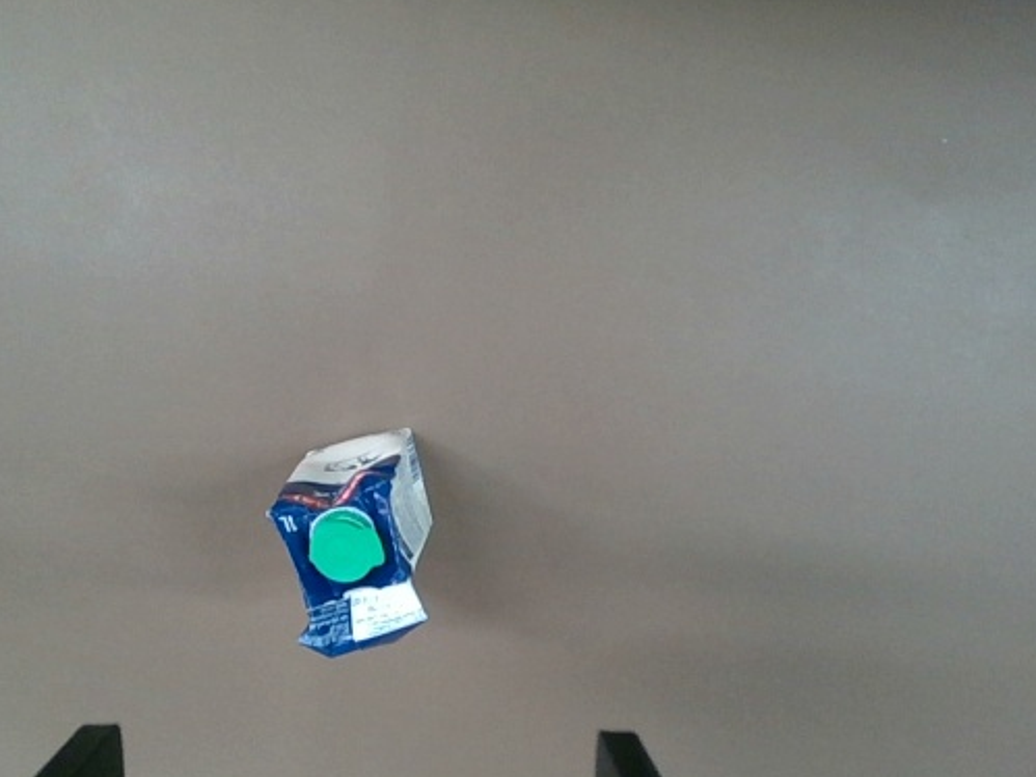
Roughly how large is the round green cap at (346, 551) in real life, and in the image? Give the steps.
Physical size: about 3.4 cm
Endpoints: (326, 511), (360, 578)
Apparent size = sqrt((360 - 326)^2 + (578 - 511)^2) = 75 px
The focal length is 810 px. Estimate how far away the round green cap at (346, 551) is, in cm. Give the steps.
Distance from the camera = focal length * physical size / apparent size = 810 * 3.4 / 75 = 36.7 cm
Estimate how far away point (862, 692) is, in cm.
56.8
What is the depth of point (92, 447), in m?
0.564
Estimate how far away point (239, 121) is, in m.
0.527
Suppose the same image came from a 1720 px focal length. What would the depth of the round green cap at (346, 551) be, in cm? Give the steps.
Distance from the camera = focal length * physical size / apparent size = 1720 * 3.4 / 75 = 78.0 cm
